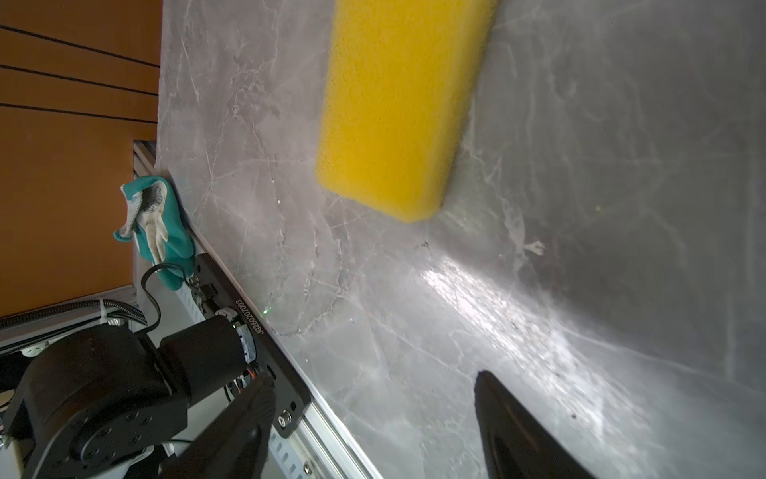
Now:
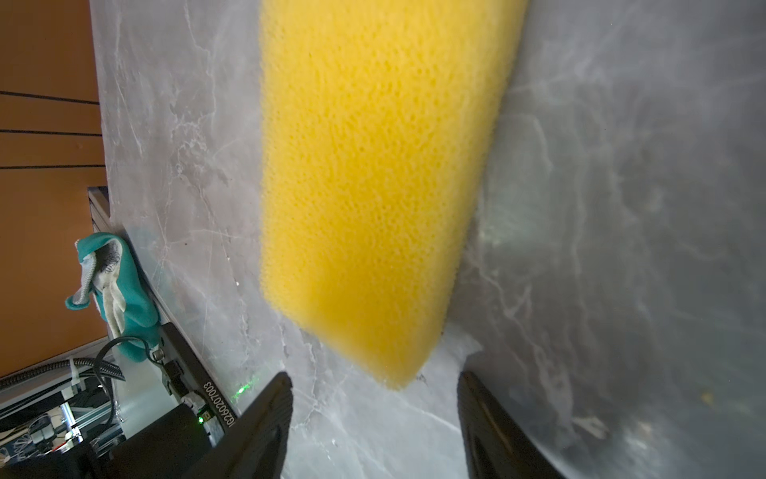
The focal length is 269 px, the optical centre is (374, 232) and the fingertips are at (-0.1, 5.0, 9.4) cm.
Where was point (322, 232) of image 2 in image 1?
[367, 119]
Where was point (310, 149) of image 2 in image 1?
[364, 61]
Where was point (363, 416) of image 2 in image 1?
[378, 290]
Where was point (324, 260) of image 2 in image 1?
[366, 140]
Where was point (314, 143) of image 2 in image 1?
[368, 56]
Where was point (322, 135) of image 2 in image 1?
[374, 51]
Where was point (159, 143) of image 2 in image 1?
[218, 90]
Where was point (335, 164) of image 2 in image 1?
[380, 69]
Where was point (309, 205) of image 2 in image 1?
[359, 101]
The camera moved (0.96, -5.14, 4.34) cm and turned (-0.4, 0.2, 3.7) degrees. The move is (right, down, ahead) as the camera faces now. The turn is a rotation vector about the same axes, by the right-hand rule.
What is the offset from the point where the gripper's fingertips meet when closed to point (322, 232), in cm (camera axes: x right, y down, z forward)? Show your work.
Match in image 1: (367, 119)
Lens distortion: small, but non-square pixels can throw off triangulation
Depth by eye ≈ 8.5 cm
Right of the camera = (x - centre x) · depth / focal length = (322 - 374) · 8.5 / 269 = -1.6 cm
Down from the camera = (y - centre y) · depth / focal length = (232 - 232) · 8.5 / 269 = 0.0 cm
Offset = (right, down, depth) - fingertips = (-1.6, 0.0, 8.5) - (-0.1, 5.0, 9.4) = (-1.5, -5.0, -0.9) cm
Would closing now pinch that exact spot? no
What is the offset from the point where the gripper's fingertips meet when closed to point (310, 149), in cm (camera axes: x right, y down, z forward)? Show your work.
Match in image 1: (364, 61)
Lens distortion: small, but non-square pixels can throw off triangulation
Depth by eye ≈ 8.0 cm
Right of the camera ≈ -1.9 cm
Down from the camera ≈ -2.3 cm
Offset = (right, down, depth) - fingertips = (-1.9, -2.3, 8.0) - (-0.1, 5.0, 9.4) = (-1.8, -7.3, -1.4) cm
Would closing now pinch that exact spot? no
